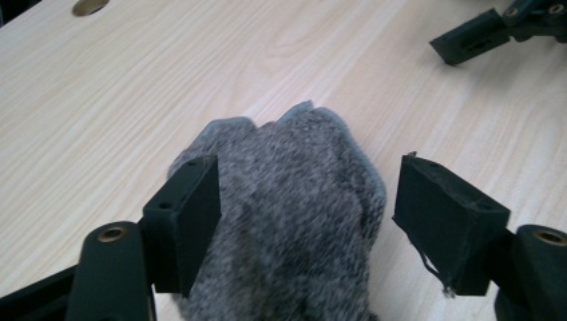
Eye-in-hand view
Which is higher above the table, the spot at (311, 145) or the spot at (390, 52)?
spot at (311, 145)
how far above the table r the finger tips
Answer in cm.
6.3
